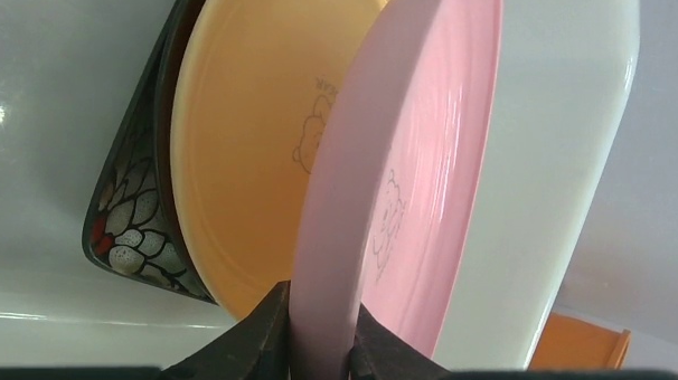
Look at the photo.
From the wrist camera view, is the pink plate at 422,38 on the gripper's left side? Write 1 for yes and 0 for no. 0
Which side would I find the yellow plate at 233,225 on relative to my fingers, left or right? Tell me briefly. I'm going with left.
How far ahead of the fingertips is the pink plate at 422,38, measured along the gripper's pointing direction? Tell me briefly. Around 1.2 centimeters to go.
L/R offset to the black floral plate at 131,239 from the tips? Tell me briefly. My estimate is 7.3 centimeters to the left.
Ignoring left-right and up-down, how far ahead of the fingers along the approach axis is the yellow plate at 233,225? Tell me briefly. About 3.3 centimeters, forward only.
How far should the end effector advance along its axis to be level with the black floral plate at 131,239? Tell me briefly. Still 3.0 centimeters.
